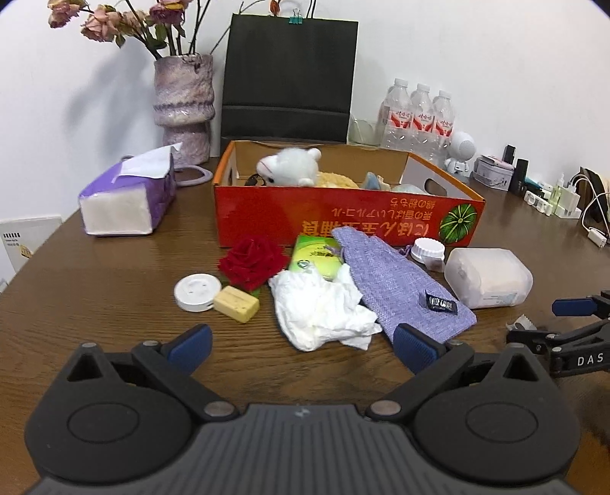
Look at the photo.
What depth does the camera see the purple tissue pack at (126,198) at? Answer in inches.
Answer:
11 inches
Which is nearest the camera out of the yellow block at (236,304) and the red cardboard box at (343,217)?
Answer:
The yellow block
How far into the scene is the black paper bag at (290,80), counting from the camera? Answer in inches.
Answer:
19 inches
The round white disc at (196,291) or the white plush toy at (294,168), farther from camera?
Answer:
The white plush toy
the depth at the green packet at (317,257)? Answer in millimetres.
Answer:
261 millimetres
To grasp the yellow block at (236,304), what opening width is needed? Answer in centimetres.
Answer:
2 centimetres
